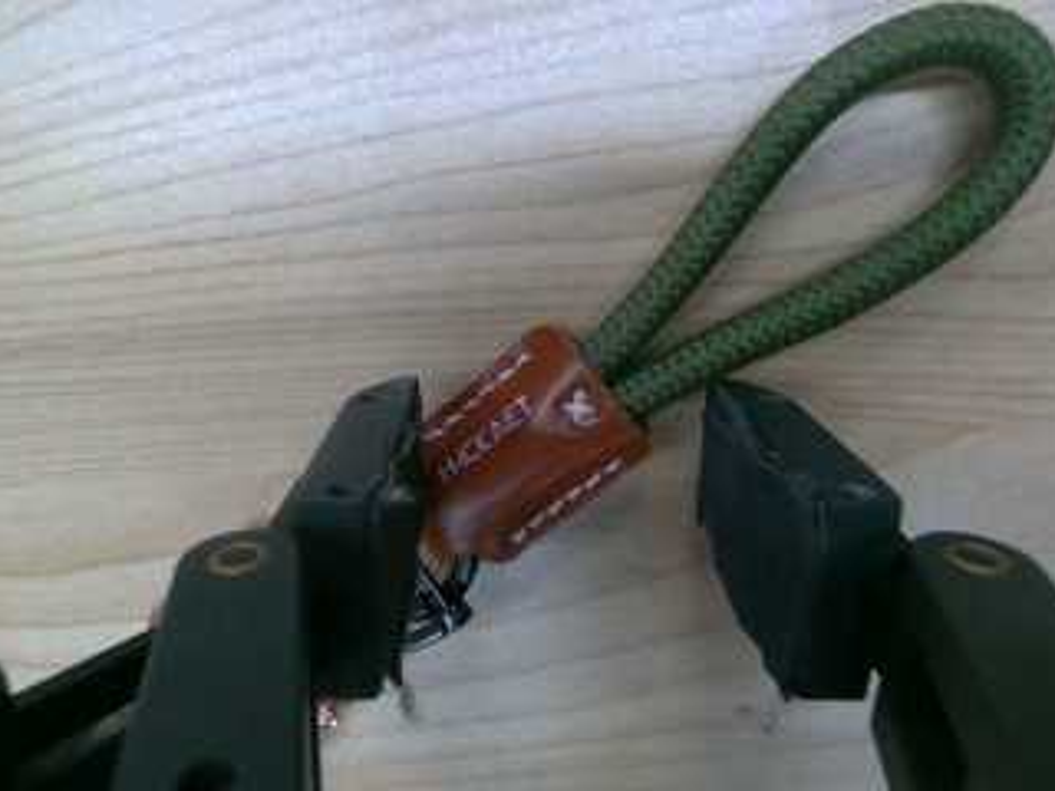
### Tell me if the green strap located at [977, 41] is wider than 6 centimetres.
nope

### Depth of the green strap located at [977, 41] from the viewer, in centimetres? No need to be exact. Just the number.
8

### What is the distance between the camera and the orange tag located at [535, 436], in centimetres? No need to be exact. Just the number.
10

